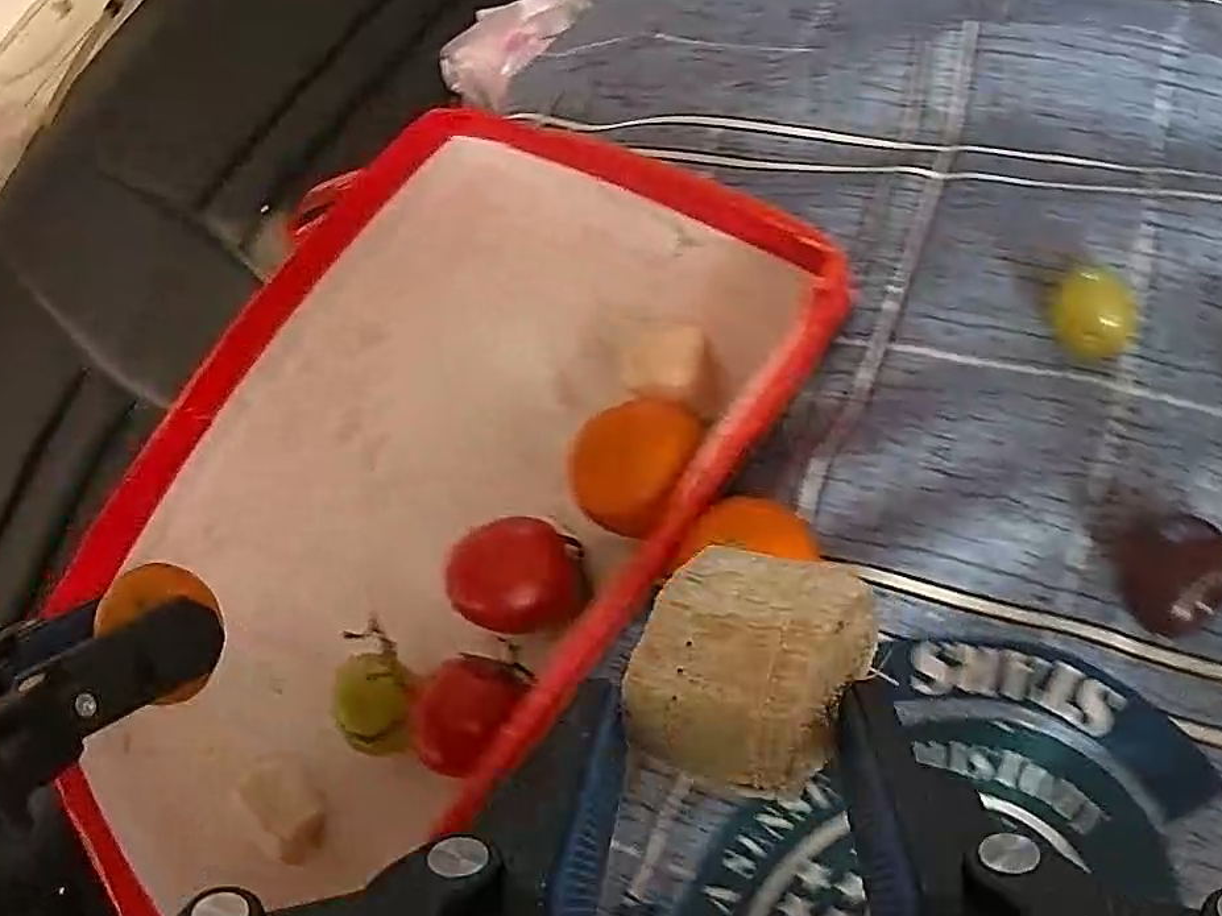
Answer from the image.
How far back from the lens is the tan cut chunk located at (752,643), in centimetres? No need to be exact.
11 cm
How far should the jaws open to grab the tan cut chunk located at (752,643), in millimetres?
28 mm
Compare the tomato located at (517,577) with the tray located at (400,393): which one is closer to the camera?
The tomato
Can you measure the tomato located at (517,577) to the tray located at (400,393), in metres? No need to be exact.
0.11 m
